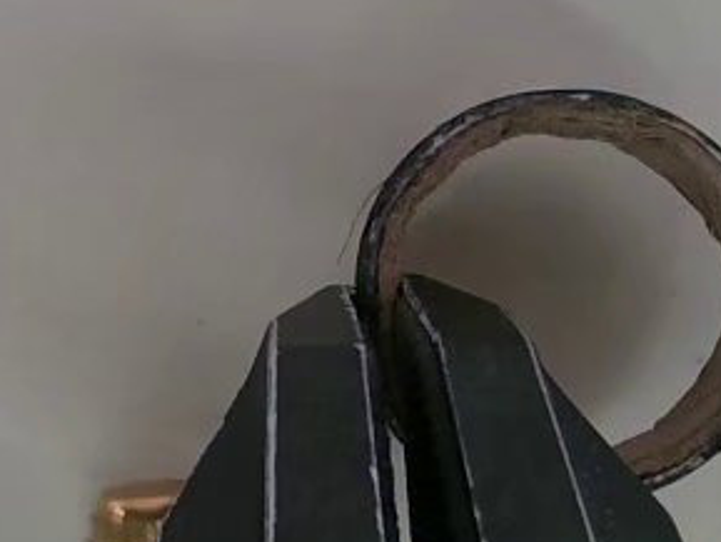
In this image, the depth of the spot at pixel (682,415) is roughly 0.101 metres.
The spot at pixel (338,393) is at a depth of 0.074 metres.
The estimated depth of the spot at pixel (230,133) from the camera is 0.104 metres.
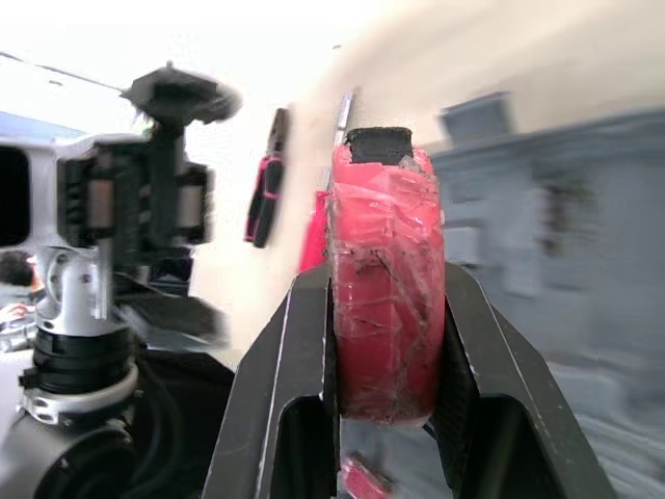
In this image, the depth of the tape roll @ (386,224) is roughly 0.062 metres.
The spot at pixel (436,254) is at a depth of 0.063 metres.
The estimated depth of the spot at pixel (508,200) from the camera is 0.190 metres.
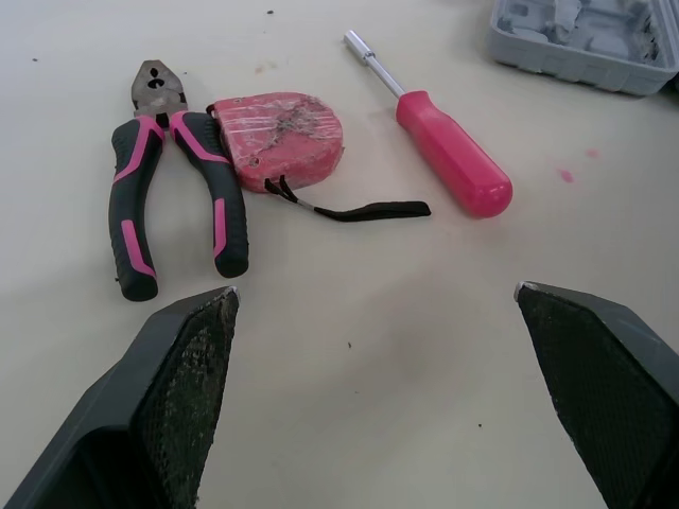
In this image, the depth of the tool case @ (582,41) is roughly 0.277 metres.
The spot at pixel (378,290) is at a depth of 0.162 metres.
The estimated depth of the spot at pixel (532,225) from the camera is 0.187 metres.
